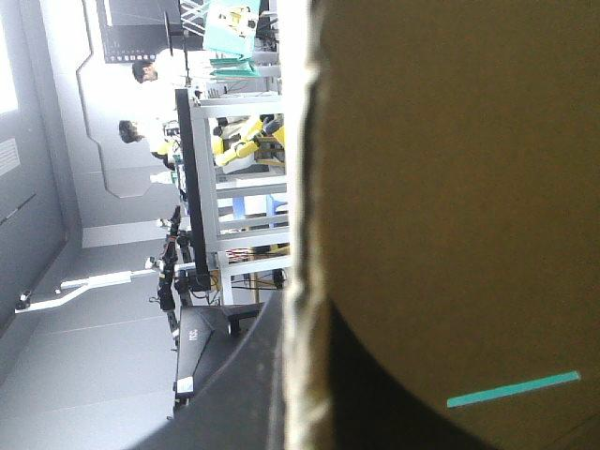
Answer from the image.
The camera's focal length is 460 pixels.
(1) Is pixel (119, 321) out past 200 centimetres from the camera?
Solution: Yes.
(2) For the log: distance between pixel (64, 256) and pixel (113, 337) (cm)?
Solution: 129.1
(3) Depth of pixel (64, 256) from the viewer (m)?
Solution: 4.534
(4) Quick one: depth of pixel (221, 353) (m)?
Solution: 1.367
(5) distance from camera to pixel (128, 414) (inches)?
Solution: 117.5
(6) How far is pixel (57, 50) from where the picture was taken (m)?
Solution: 4.081
